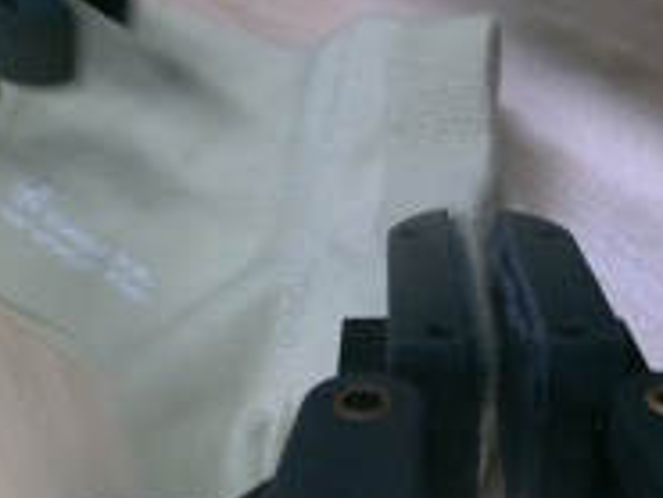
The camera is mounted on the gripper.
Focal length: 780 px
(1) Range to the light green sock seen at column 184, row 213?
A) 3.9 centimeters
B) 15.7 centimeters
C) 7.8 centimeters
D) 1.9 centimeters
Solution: B
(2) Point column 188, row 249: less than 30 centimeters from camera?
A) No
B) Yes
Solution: B
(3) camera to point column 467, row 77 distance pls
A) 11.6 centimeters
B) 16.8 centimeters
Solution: A
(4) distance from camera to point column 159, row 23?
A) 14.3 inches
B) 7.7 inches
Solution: B
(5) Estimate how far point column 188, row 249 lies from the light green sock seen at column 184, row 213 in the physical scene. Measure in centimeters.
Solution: 0.9 centimeters.
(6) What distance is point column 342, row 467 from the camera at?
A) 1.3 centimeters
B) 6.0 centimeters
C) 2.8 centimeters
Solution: B
